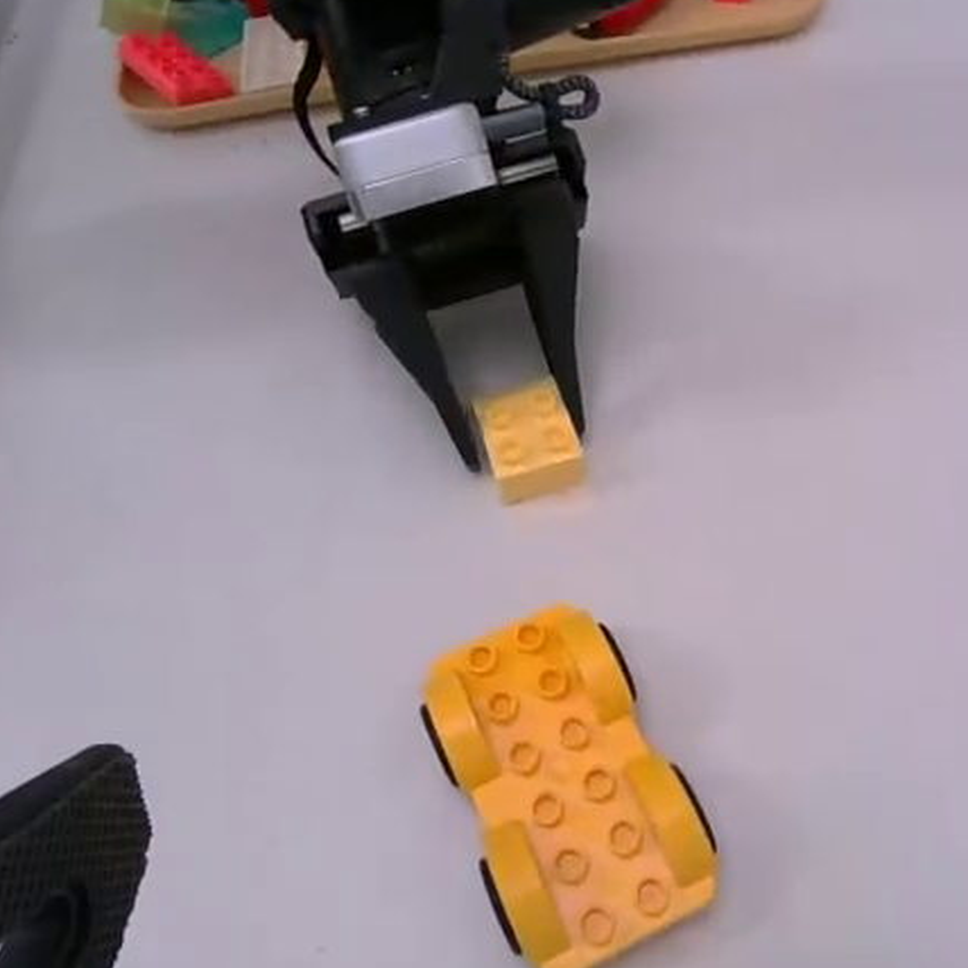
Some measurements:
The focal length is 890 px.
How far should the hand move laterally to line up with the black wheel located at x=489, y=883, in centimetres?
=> Left by 2.0 cm.
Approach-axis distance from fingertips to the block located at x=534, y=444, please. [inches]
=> ~8.5 in.
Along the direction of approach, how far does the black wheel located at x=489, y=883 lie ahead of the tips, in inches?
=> ~3.6 in.
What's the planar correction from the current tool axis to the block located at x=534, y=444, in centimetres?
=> Left by 1.0 cm, down by 5.8 cm.
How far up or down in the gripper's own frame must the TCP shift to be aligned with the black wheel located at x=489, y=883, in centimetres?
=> Down by 13.0 cm.
